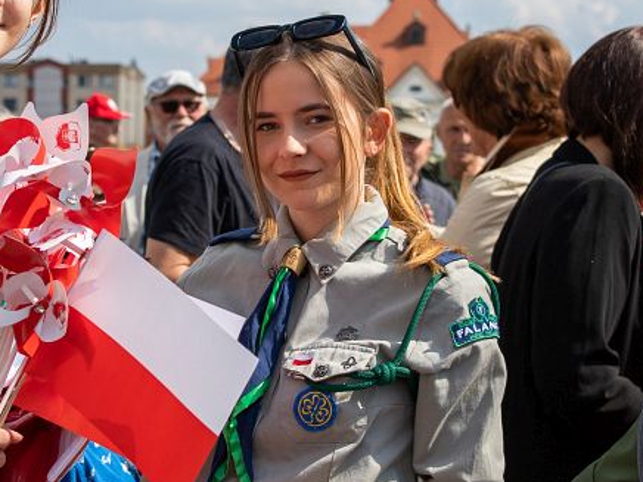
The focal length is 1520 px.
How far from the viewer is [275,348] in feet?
8.12

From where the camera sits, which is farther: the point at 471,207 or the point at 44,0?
the point at 471,207

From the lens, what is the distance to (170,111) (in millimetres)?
8519

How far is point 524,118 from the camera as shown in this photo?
4382 millimetres

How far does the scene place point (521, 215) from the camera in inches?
135

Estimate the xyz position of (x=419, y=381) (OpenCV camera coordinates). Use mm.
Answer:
(157, 227, 2471)

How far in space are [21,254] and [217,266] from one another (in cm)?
66

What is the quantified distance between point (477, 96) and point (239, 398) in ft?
7.35

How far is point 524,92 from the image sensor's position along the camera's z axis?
4.36 metres

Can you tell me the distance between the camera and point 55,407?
2208 mm

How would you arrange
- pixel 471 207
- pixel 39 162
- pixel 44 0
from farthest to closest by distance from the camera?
1. pixel 471 207
2. pixel 44 0
3. pixel 39 162

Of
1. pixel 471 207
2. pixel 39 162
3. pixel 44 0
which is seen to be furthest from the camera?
pixel 471 207

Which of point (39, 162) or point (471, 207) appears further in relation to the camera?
point (471, 207)

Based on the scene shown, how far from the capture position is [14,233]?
208 centimetres

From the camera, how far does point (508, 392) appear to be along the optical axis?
340cm

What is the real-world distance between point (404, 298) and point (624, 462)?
54 cm

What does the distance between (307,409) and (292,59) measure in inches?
23.2

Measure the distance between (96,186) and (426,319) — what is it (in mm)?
609

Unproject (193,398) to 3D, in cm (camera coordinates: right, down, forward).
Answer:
(-18, 23, 217)

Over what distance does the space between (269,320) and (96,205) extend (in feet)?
1.49

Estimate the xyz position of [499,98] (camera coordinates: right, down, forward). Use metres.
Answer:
(0.49, -0.40, 4.39)

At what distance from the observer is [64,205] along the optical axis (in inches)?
83.2
